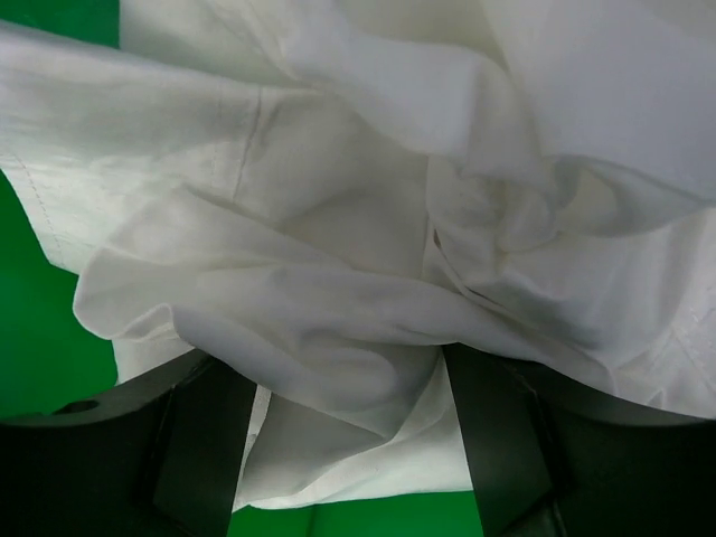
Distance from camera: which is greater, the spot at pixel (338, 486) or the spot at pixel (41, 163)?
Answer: spot at pixel (338, 486)
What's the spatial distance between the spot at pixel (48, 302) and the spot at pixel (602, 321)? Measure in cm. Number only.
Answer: 17.2
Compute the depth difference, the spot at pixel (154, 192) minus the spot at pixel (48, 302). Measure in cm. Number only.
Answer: -3.1
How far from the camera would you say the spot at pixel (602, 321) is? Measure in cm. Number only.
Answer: 10.9
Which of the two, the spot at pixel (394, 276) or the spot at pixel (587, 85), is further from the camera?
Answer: spot at pixel (394, 276)
